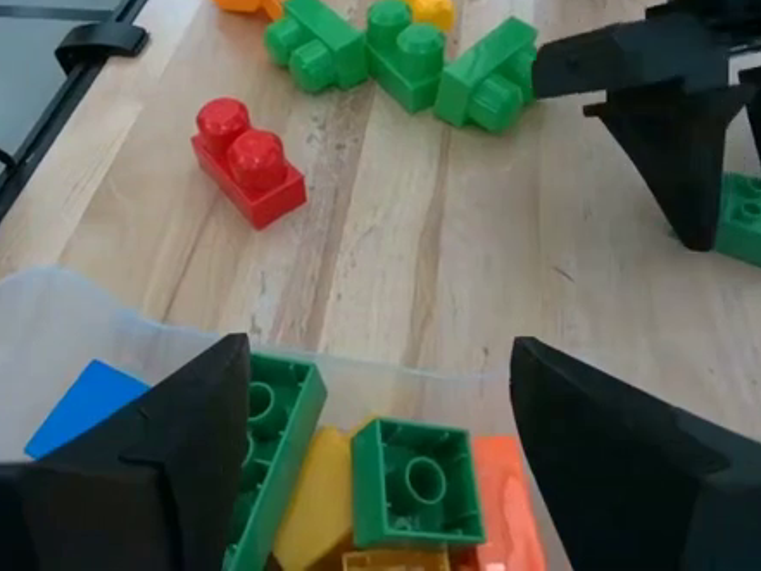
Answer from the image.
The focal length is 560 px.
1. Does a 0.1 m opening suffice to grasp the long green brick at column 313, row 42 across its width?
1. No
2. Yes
2
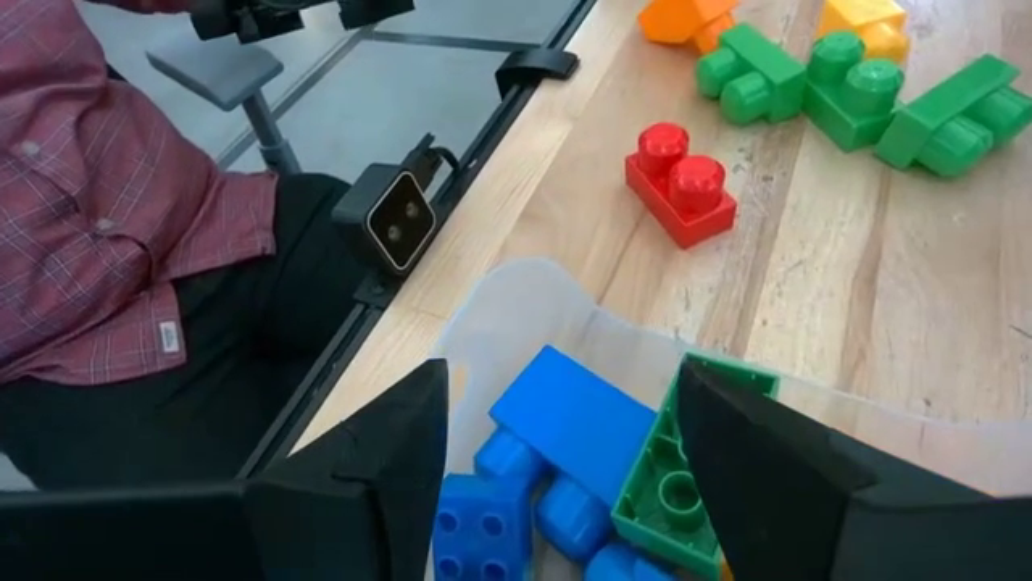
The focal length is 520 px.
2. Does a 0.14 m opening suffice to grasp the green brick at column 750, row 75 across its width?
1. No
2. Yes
2
